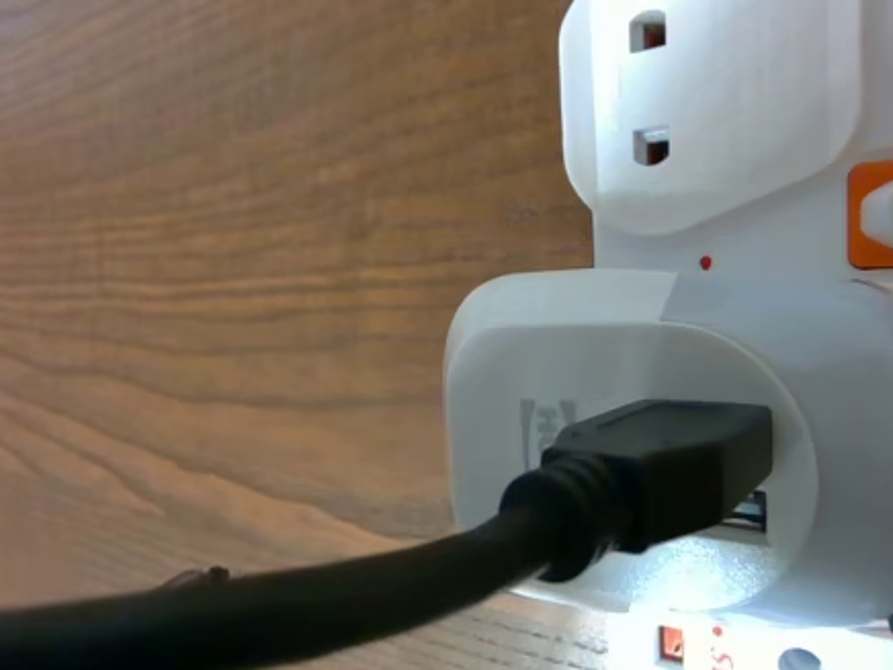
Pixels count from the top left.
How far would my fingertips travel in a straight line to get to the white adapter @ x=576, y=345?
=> About 3.9 cm from the white adapter @ x=576, y=345.
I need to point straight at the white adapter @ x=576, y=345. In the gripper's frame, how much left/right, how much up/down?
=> Shift 0.6 cm right and 3.8 cm up.
